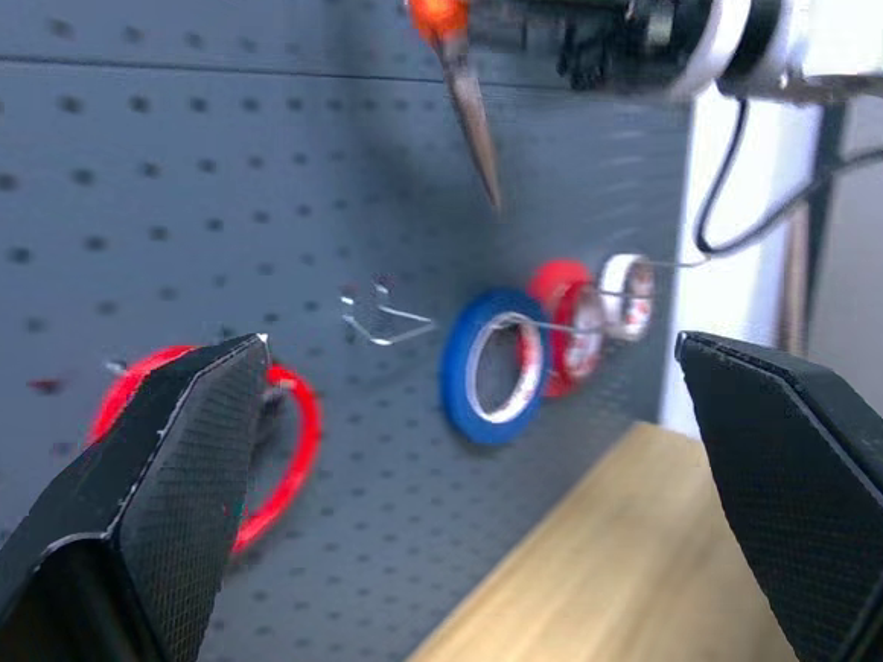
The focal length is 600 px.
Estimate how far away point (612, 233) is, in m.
0.56
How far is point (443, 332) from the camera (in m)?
0.38
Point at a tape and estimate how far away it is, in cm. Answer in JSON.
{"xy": [495, 311], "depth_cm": 40.3}
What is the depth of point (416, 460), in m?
0.39
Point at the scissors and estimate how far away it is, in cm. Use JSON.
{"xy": [440, 11], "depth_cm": 21.6}
